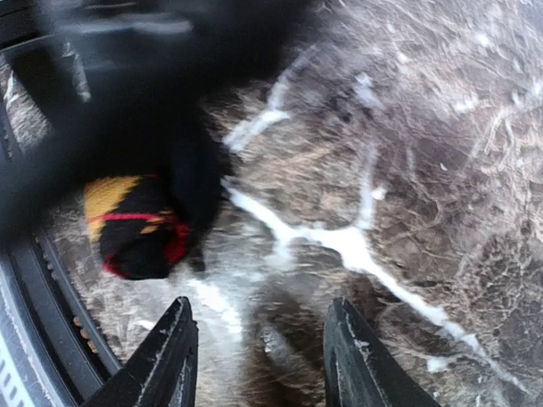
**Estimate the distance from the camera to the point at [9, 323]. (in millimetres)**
Maybe 139 millimeters.

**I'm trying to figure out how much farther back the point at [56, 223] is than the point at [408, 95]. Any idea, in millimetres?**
Close to 30 millimeters.

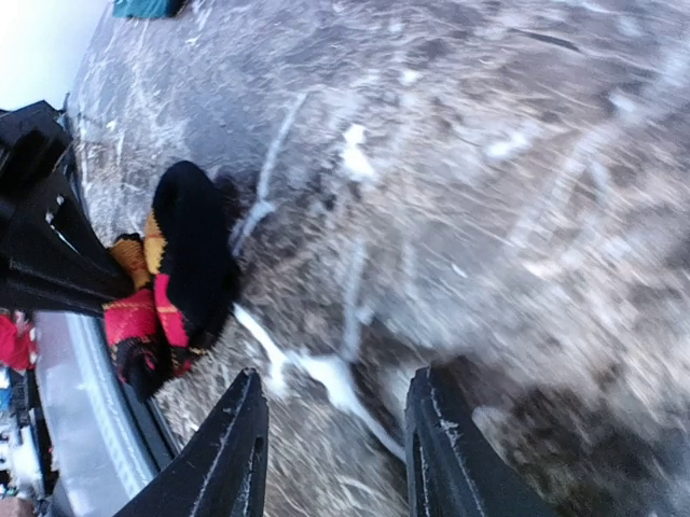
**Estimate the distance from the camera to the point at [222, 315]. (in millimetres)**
Maybe 142 millimeters.

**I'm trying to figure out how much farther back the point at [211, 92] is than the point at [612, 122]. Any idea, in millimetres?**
Close to 101 millimeters.

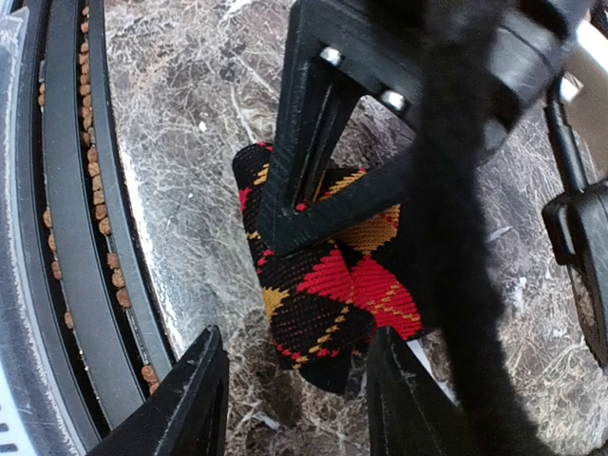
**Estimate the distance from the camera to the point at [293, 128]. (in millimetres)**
Maybe 90 millimeters.

